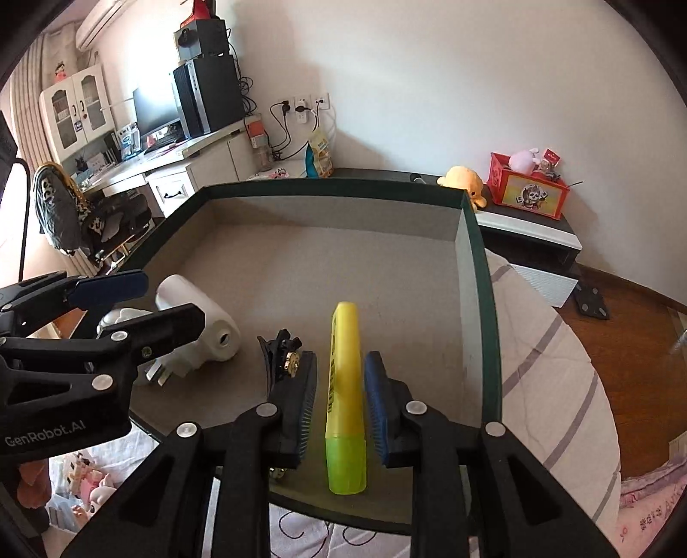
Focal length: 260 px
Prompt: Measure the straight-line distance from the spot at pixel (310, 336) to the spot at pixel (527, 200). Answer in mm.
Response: About 1063 mm.

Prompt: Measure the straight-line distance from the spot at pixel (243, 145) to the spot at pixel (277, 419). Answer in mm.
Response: About 1270 mm.

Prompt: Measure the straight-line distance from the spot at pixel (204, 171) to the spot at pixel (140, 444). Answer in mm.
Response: About 1021 mm.

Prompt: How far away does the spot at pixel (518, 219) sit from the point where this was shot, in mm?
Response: That's 795 mm.

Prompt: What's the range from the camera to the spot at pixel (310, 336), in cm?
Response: The spot at pixel (310, 336) sits about 17.8 cm away.

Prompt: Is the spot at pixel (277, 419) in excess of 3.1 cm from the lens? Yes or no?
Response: Yes.

